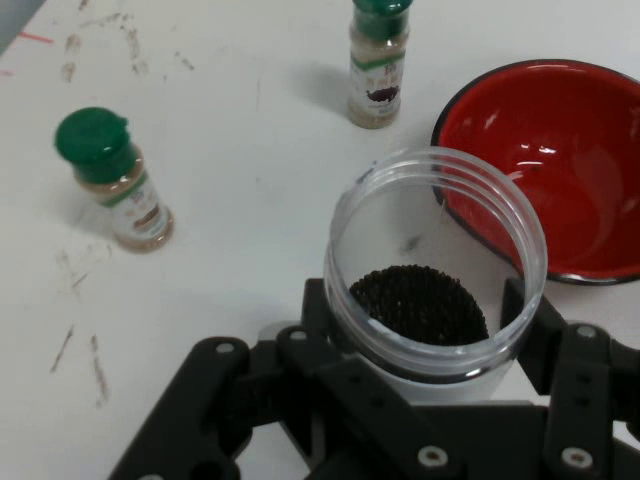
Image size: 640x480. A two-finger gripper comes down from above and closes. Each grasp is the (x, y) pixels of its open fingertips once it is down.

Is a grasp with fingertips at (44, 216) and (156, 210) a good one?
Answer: No

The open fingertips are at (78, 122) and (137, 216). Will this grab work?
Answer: Yes

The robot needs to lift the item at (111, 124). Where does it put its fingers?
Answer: [[56, 191], [159, 144]]

